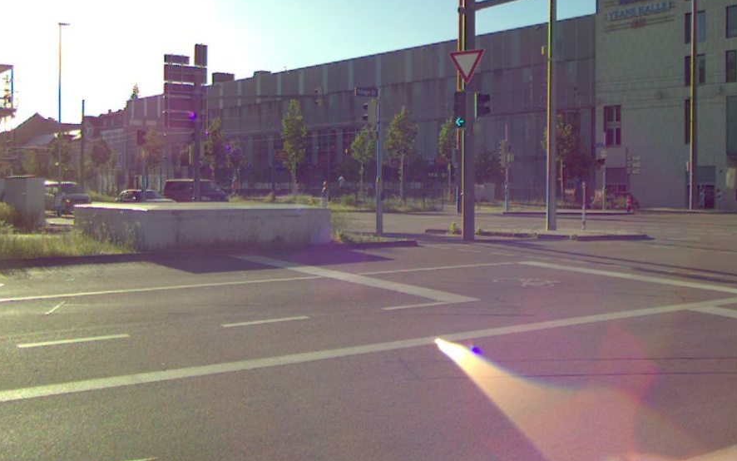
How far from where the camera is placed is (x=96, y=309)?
7882 millimetres

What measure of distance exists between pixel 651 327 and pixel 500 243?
327 inches

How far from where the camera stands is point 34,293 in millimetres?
8721

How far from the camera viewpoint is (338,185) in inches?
2088

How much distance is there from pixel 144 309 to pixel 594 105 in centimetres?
7551

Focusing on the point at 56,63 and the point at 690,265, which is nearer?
the point at 690,265

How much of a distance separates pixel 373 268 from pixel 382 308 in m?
3.24

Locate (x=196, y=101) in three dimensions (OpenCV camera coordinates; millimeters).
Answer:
(-7401, -5288, 34294)

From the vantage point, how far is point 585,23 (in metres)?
79.5

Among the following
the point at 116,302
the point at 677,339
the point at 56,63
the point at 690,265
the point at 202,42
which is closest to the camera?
the point at 677,339

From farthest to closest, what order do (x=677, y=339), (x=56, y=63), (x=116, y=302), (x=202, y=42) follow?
(x=56, y=63) > (x=202, y=42) > (x=116, y=302) > (x=677, y=339)

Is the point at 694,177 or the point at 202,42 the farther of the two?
the point at 694,177

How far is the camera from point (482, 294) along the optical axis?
32.1ft

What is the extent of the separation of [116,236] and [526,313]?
26.6ft

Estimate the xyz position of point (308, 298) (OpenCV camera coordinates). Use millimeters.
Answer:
(-693, 715, 9111)

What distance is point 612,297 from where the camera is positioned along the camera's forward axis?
32.7ft

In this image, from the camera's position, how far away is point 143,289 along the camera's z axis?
9318 millimetres

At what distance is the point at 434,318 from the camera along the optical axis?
27.2 ft

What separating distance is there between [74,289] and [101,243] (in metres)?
4.27

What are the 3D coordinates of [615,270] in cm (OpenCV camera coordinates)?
(352, 55, 1249)

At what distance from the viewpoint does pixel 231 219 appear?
48.1ft

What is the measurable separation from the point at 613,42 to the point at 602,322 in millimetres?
73834

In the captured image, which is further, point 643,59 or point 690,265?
point 643,59
